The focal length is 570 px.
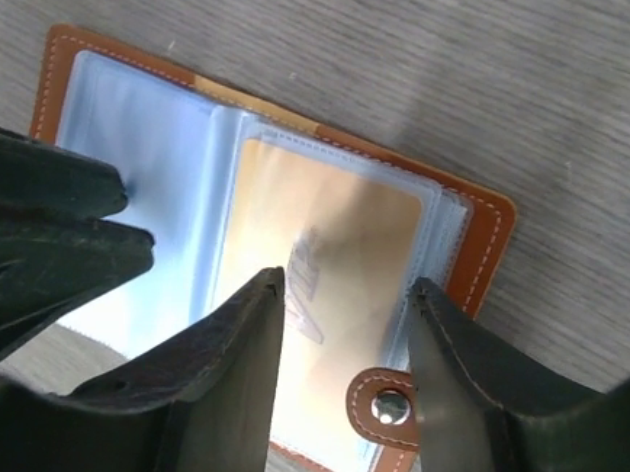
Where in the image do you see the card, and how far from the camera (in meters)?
(330, 234), 0.158 meters

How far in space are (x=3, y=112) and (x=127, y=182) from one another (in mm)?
67

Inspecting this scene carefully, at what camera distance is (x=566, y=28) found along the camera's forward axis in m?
0.125

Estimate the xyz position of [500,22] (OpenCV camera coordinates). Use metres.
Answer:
(0.044, -0.051, 0.131)

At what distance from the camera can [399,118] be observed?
0.484 feet

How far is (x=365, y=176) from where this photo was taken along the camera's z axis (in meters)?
0.150

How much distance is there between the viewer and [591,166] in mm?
129

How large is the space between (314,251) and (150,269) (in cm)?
6.0

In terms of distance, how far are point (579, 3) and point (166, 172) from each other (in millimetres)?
123

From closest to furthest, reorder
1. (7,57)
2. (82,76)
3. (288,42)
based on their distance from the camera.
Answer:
1. (288,42)
2. (82,76)
3. (7,57)

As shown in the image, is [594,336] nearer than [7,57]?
Yes

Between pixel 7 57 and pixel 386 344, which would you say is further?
pixel 7 57

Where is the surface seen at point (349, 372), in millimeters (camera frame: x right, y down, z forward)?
(10, 40, 166)

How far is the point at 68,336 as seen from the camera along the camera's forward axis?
0.226 m

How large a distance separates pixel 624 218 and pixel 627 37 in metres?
0.041

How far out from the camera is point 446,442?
0.280 ft

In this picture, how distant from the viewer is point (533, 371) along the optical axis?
0.083 meters

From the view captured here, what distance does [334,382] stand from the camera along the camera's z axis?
169 mm
